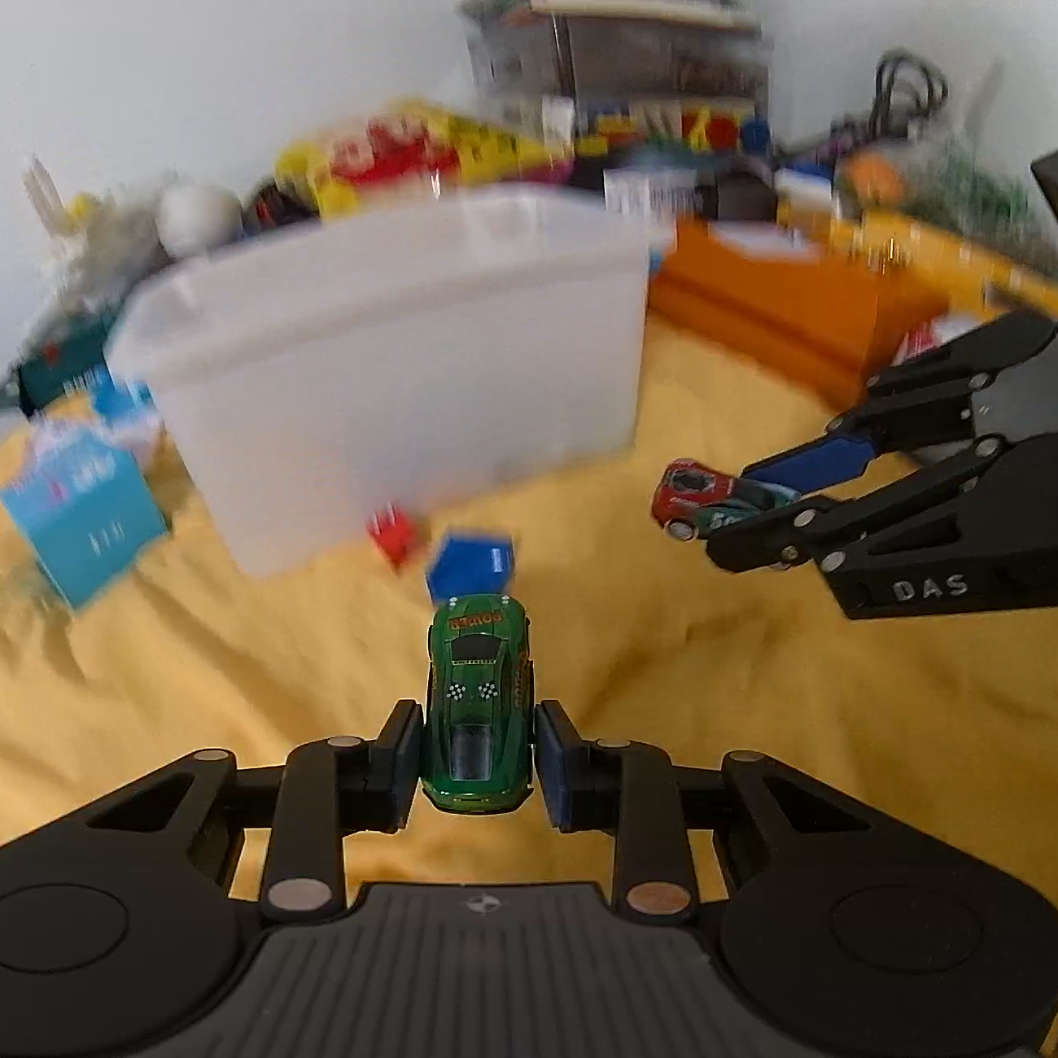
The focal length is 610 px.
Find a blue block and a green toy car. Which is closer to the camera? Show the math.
Blue block: pixel (469, 562), depth ≈ 26.8 cm
Green toy car: pixel (478, 701), depth ≈ 13.9 cm
Depths: 13.9 < 26.8
Answer: green toy car
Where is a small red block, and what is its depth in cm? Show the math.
Pixel: (396, 530)
Edges: (374, 516), (412, 554)
Size in the image = √((412 - 374)² + (554 - 516)²) = 54 px
Actual size ≈ 2.6 cm
Depth = focal length · actual size / size in the image = 610 · 2.6 / 54 = 29.4 cm
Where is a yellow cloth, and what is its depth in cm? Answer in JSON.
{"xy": [152, 692], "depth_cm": 24.6}
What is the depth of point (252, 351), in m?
0.22
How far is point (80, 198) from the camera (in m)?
0.41
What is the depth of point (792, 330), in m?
0.37
